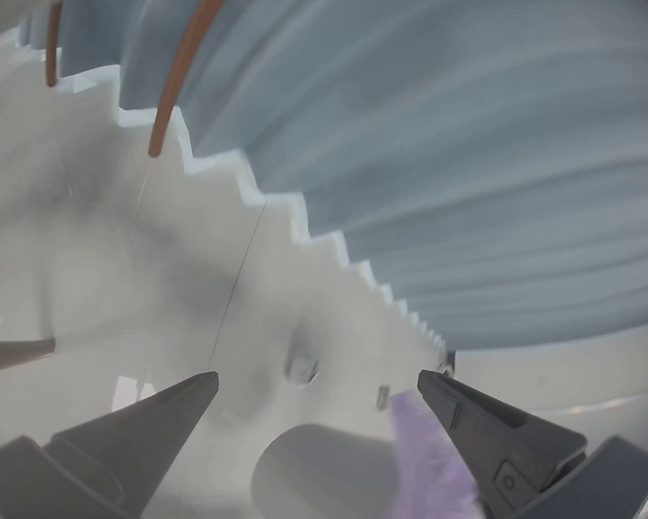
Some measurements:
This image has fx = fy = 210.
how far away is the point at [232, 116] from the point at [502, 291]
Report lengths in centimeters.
106.5 cm.
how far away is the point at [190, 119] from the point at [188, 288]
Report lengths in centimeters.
34.4 cm.
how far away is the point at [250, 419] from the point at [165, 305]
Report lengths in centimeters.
32.4 cm.
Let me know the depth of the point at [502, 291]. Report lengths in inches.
28.5 in.
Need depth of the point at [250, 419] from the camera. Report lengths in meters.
0.407 m.
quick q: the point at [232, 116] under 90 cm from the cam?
Yes.
